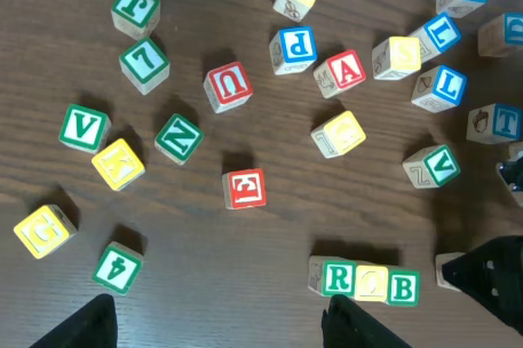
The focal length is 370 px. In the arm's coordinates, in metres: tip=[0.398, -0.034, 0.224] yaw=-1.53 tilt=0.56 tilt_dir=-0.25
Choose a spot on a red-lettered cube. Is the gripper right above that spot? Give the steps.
Red-lettered cube: at (244, 186)
Where the gripper would land: (169, 244)
Gap right in the image: about 0.058 m
Gap up in the image: about 0.050 m
Image right, in the arm's axes = (cos(yaw), sin(yaw)) = (cos(-1.53), sin(-1.53)) = (0.041, -0.999)
Image up, in the arm's axes = (-sin(yaw), cos(yaw)) = (0.999, 0.041)
Move = gap right * image right + gap up * image up = 0.058 * (0.041, -0.999) + 0.050 * (0.999, 0.041) = (0.052, -0.056) m
Goal = tip + move = (0.398, -0.034) + (0.052, -0.056) = (0.450, -0.090) m
Distance to move = sqrt(0.052^2 + (-0.056)^2) = 0.076 m
Lined up (within 0.02 m)? 0.076 >= 0.02, so no
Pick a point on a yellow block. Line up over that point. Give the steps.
Yellow block: at (117, 163)
Where the gripper would land: (169, 244)
Gap right in the image: about -0.043 m
Gap up in the image: about 0.066 m
Image right, in the arm's axes = (cos(yaw), sin(yaw)) = (cos(-1.53), sin(-1.53)) = (0.041, -0.999)
Image up, in the arm's axes = (-sin(yaw), cos(yaw)) = (0.999, 0.041)
Move = gap right * image right + gap up * image up = -0.043 * (0.041, -0.999) + 0.066 * (0.999, 0.041) = (0.064, 0.046) m
Goal = tip + move = (0.398, -0.034) + (0.064, 0.046) = (0.462, 0.012) m
Distance to move = sqrt(0.064^2 + 0.046^2) = 0.079 m
Already lined up (within 0.02 m)? 0.079 >= 0.02, so no
